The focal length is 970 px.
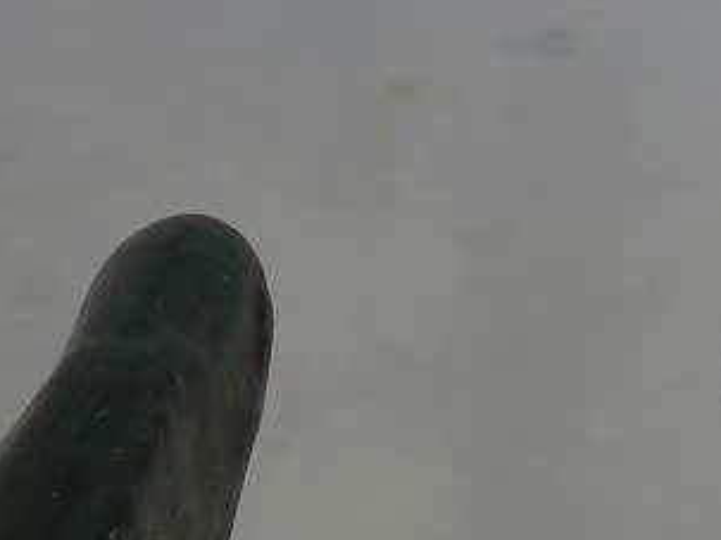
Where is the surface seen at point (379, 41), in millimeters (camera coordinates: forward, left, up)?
(455, -9, 108)

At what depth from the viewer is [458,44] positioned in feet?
1.508

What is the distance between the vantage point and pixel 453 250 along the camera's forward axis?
527mm

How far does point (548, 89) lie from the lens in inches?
18.81

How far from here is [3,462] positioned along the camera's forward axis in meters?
0.065

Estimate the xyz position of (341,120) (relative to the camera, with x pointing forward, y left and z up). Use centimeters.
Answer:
(47.6, 0.9, 7.4)

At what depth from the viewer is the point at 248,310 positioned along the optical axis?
94 millimetres

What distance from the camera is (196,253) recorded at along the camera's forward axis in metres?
0.093

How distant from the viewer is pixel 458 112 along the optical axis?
480mm

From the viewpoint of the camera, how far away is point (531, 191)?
0.512m

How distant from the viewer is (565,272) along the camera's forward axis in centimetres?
54.4
